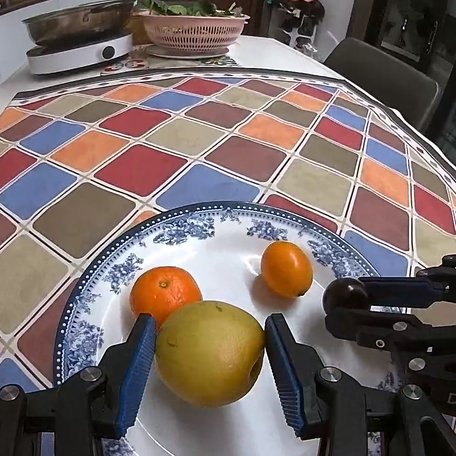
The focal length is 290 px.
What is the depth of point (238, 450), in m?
0.121
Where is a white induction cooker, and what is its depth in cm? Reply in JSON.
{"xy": [78, 55], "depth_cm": 42.2}
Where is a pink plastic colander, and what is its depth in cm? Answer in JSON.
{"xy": [190, 31], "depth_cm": 44.1}
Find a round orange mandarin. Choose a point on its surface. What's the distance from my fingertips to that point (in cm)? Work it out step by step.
Where the fingertips would meet: pixel (209, 322), depth ≈ 13.1 cm
Round orange mandarin: pixel (166, 292), depth ≈ 14.4 cm
Forward = object depth − fingertip depth = 14.4 − 13.1 = 1.3 cm
Right of the fingertips ≈ -2.2 cm
Down from the fingertips ≈ -1.2 cm
Distance = √(forward² + right² + down²) = √(1.3² + (-2.2)² + (-1.2)²) = 2.8 cm
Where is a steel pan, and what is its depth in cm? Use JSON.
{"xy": [78, 20], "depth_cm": 37.4}
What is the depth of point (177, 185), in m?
0.248
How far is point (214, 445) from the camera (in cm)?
12.2
